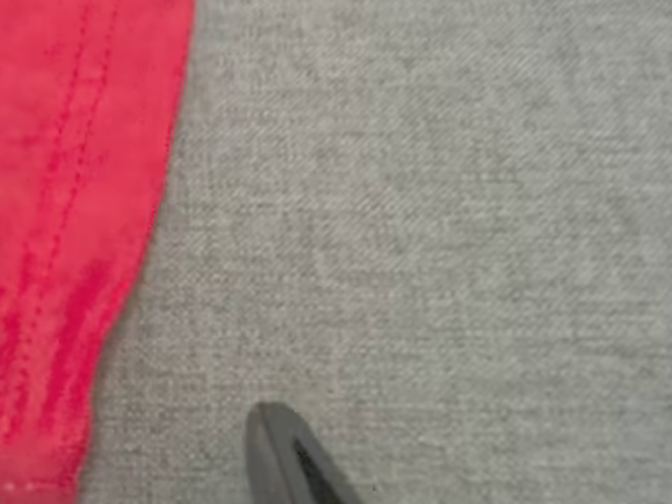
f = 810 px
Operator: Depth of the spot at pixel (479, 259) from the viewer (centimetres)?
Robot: 12.3
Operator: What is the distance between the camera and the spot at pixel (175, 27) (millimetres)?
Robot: 135
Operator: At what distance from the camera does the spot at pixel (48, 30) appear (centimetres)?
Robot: 13.1
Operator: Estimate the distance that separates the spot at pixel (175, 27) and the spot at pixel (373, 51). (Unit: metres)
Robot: 0.032
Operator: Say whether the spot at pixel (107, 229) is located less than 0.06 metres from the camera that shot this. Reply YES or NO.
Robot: NO.
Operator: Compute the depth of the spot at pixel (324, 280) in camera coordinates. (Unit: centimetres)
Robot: 11.7
